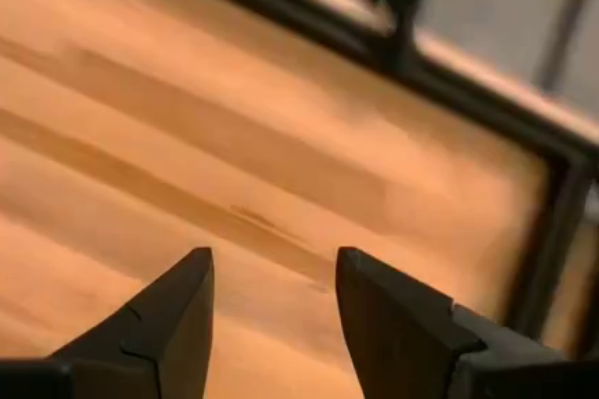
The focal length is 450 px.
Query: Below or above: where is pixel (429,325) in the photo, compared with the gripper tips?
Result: below
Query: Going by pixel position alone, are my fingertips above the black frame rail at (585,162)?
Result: no
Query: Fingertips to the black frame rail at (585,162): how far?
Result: around 29.2 cm
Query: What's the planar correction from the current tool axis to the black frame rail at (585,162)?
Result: right: 22.1 cm / down: 3.3 cm
